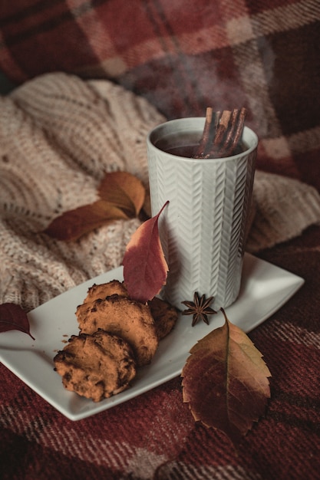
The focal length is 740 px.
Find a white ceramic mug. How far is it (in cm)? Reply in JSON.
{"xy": [200, 212], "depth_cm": 53.6}
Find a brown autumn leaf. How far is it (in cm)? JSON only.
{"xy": [225, 381], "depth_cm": 50.8}
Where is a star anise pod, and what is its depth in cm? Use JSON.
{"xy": [199, 308], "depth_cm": 57.1}
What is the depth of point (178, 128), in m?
0.566
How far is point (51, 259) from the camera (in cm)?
65.7
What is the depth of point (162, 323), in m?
0.561
